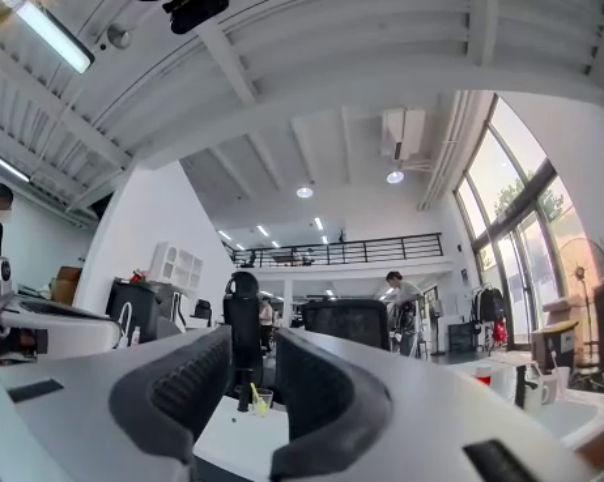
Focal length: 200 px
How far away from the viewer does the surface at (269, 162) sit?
582.6cm from the camera.

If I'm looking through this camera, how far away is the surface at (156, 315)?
Looks like 131.9cm.

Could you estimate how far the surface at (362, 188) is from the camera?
About 666.4cm from the camera.

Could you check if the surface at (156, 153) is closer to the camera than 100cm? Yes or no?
no

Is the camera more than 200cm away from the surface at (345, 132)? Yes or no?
yes

